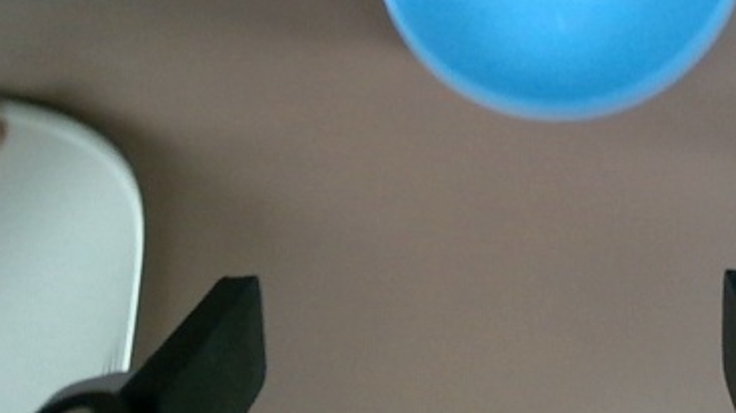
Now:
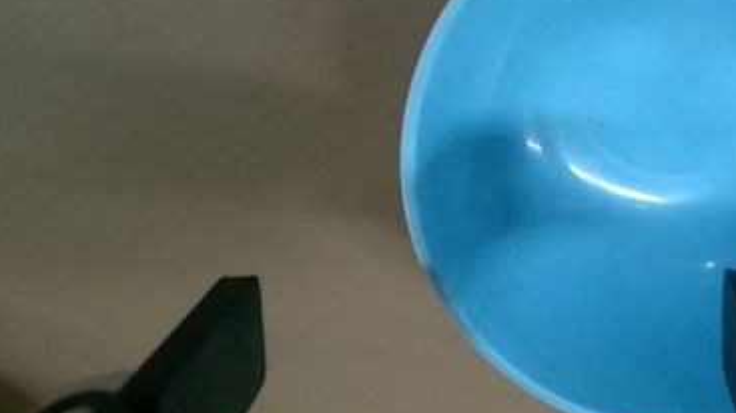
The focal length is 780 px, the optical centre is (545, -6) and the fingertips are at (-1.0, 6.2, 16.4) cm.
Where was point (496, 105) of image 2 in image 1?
out of view
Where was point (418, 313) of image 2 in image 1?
[394, 87]
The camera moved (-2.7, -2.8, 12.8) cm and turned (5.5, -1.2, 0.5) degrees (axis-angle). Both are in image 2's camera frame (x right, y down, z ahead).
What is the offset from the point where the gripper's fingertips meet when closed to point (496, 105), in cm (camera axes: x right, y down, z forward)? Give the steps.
Match in image 1: out of view, so can't triangulate
Depth by eye ≈ 19.5 cm
Right of the camera = (x − centre x) × depth / focal length = (496 − 545) × 19.5 / 780 = -1.2 cm
Down from the camera = (y − centre y) × depth / focal length = (105 − (-6)) × 19.5 / 780 = 2.8 cm
From the fingertips = (right, down, depth) − fingertips = (-1.2, 2.8, 19.5) − (-1.0, 6.2, 16.4) = (-0.2, -3.4, 3.1) cm
Between the fingers? no
